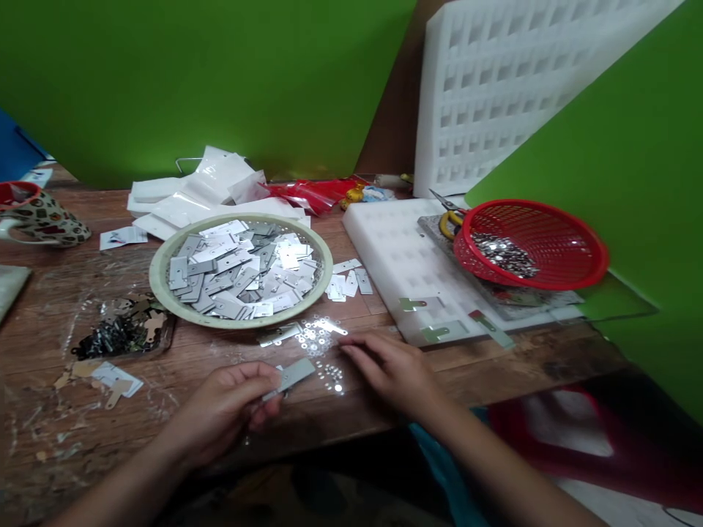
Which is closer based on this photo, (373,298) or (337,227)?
(373,298)

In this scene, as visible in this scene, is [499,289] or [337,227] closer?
[499,289]

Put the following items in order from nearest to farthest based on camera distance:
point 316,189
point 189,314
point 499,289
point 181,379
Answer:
point 189,314
point 181,379
point 499,289
point 316,189

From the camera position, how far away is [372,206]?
18.84 inches

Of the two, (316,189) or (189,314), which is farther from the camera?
(316,189)

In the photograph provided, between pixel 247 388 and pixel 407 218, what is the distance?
43.0 cm

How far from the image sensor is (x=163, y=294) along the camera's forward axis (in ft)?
0.745

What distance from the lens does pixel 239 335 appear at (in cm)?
30.5

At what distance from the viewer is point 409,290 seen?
35.6 centimetres

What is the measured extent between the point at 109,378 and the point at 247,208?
384 mm

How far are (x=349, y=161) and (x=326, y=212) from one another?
18.3 centimetres

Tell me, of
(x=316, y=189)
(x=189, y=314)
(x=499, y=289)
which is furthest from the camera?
(x=316, y=189)

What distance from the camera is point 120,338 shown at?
234 millimetres

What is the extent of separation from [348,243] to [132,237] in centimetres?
40.1

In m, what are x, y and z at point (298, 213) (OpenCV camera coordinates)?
(-0.105, -0.130, 0.442)

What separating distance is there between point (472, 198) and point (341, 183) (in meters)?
0.284

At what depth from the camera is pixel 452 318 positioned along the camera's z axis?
34.1cm

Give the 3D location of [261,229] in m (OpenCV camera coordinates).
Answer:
(-0.140, -0.071, 0.339)

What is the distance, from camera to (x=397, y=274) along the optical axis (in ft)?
1.236

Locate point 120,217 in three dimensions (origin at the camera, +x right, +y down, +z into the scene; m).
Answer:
(-0.454, -0.122, 0.370)

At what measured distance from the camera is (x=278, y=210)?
411mm

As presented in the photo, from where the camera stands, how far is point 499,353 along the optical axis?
0.402 metres

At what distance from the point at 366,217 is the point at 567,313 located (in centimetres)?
34.8
